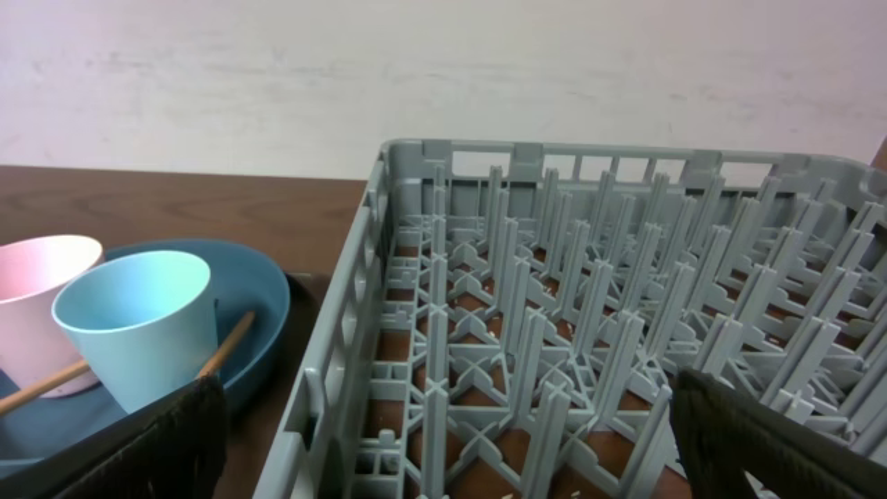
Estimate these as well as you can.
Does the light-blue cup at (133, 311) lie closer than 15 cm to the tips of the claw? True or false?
False

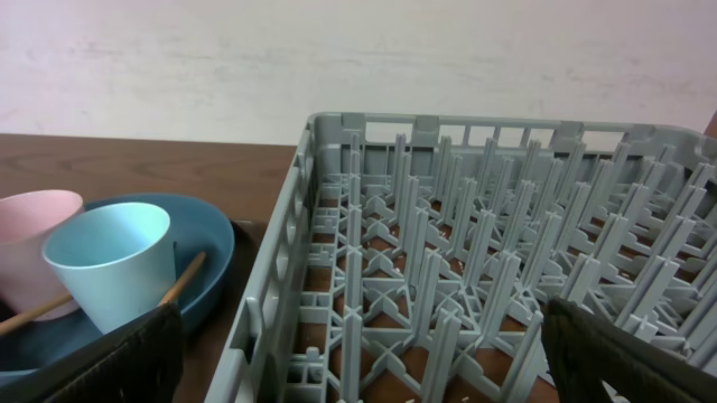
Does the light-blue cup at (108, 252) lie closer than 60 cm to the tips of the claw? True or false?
True

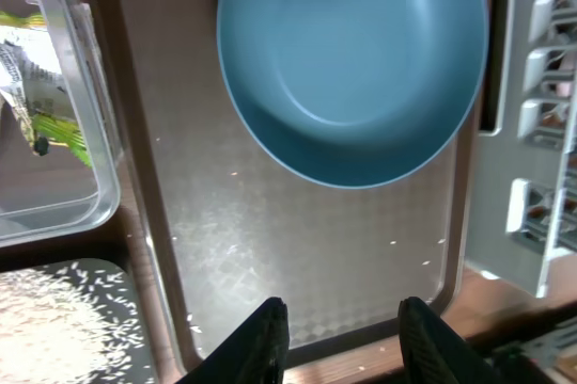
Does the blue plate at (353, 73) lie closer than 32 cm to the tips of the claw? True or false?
True

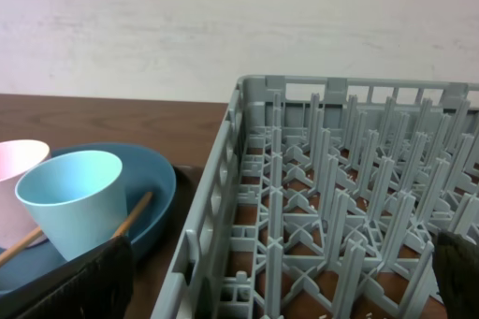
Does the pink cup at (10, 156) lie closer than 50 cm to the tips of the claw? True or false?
True

